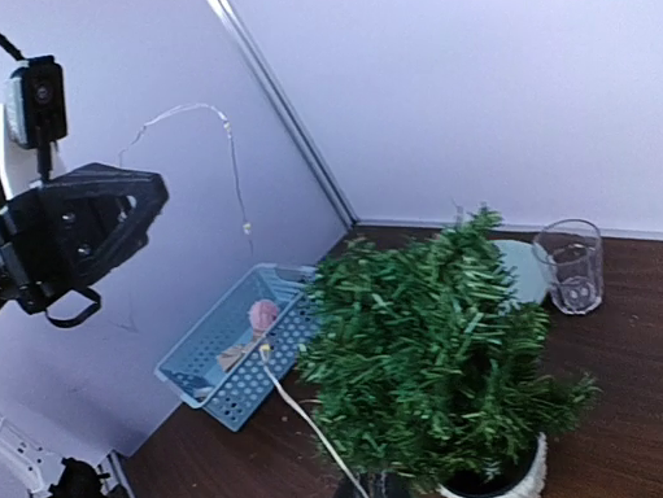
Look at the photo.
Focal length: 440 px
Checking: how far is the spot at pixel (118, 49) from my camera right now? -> 0.701 m
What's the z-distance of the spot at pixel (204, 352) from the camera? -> 0.778 m
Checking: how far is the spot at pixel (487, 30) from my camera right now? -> 0.512 m
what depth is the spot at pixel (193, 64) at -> 0.795 m
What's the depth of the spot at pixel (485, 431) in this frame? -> 0.207 m
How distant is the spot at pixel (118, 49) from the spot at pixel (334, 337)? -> 0.734 m
